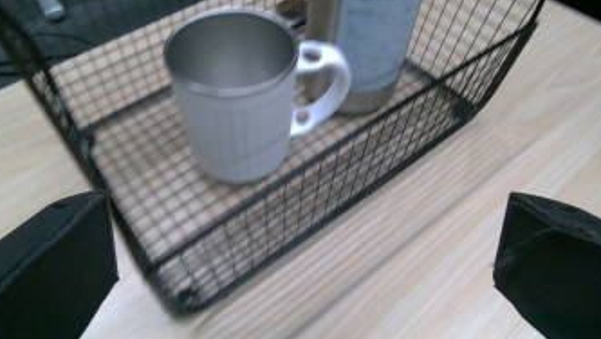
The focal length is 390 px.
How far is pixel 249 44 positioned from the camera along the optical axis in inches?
11.33

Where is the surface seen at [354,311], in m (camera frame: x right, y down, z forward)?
(0.037, 0.097, 0.269)

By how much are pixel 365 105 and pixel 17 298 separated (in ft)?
1.060

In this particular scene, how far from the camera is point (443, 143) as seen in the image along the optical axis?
36.3 centimetres

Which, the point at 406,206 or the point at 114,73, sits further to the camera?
the point at 114,73

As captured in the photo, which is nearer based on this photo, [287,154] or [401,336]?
[401,336]

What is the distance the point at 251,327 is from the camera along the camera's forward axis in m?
0.257

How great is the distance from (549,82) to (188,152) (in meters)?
0.368

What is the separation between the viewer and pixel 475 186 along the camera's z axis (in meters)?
0.338

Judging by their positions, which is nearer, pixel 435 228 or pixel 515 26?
pixel 435 228

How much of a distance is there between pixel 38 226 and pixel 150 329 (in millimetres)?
215

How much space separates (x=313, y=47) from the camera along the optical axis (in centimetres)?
27.3

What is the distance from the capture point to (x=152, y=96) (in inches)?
14.57

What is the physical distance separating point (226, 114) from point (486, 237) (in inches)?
8.57

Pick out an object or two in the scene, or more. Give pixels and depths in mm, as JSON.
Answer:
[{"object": "mug", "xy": [233, 94], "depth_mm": 237}, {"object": "tumbler", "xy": [372, 29], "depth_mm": 294}]

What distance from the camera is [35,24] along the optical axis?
1418 millimetres

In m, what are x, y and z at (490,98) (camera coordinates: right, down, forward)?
(0.168, -0.063, 0.364)

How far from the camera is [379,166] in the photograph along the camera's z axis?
33.6 cm
